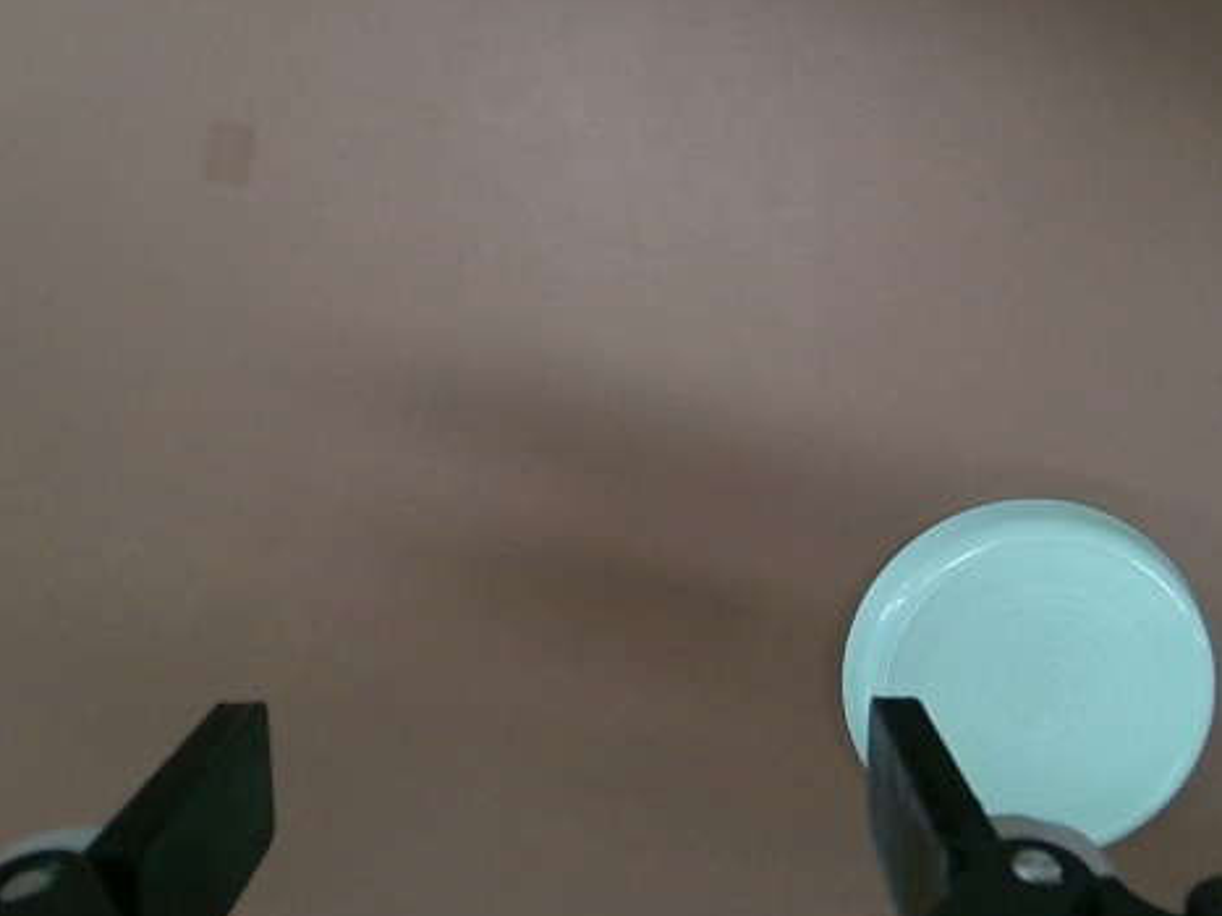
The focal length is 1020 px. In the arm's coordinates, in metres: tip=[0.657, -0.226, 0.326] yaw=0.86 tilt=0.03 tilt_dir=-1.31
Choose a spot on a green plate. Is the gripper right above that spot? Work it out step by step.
Green plate: pixel (1032, 668)
Spot straight below the gripper: (626, 388)
Error right in the picture ≈ 0.188 m
Error up in the picture ≈ -0.130 m
Picture right, in the arm's axes = (cos(yaw), sin(yaw)) = (cos(0.86), sin(0.86)) = (0.652, 0.758)
Picture up, in the arm's axes = (-sin(yaw), cos(yaw)) = (-0.758, 0.652)
Move = error right × picture right + error up × picture up = 0.188 × (0.652, 0.758) + (-0.130) × (-0.758, 0.652) = (0.221, 0.058) m
Target = tip + move = (0.657, -0.226) + (0.221, 0.058) = (0.878, -0.168) m
Length of the move = √(0.221² + 0.058²) = 0.228 m
Lined up (within 0.02 m)? 0.228 ≥ 0.02, so no
